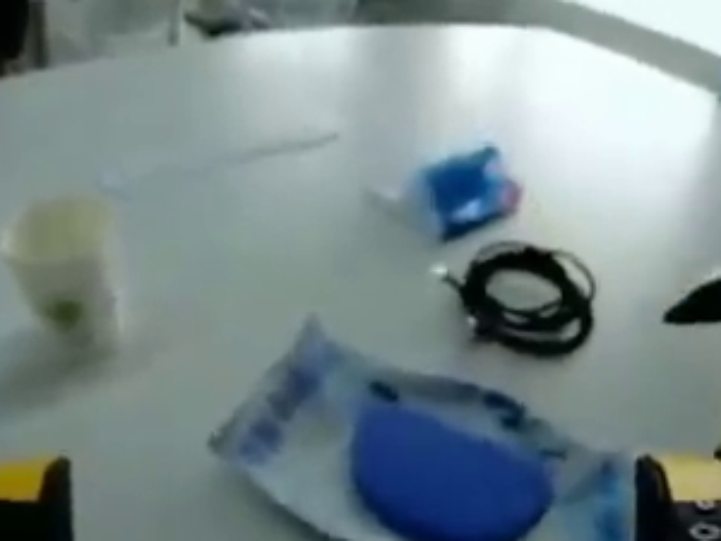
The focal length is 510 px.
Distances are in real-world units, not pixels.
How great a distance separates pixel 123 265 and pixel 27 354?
0.11 m

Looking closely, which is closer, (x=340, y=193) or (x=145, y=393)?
(x=145, y=393)

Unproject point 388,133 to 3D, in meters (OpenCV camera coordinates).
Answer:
(0.035, -0.171, 0.622)

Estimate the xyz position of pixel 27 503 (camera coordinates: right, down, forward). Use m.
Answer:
(-0.061, 0.044, 0.072)

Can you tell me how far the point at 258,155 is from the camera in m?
0.53

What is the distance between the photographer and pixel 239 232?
40.9 centimetres

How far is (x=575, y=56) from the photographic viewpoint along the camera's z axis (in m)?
1.40

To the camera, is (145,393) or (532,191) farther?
(532,191)

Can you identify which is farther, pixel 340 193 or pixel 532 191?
pixel 532 191

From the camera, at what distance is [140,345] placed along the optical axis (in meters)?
0.29

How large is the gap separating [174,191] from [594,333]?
384mm

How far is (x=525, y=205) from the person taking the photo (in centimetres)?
50.5

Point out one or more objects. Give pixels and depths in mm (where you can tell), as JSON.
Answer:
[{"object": "small blue pack", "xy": [462, 186], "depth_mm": 477}, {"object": "coiled black cable", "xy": [529, 296]}, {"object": "clear plastic packet", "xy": [284, 419]}, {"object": "paper cup", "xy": [63, 268], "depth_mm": 234}]

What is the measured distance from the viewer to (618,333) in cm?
35.4

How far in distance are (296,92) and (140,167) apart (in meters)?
0.32

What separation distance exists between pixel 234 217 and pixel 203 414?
8.20 inches

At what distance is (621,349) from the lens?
1.105 ft

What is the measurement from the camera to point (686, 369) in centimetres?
32.5
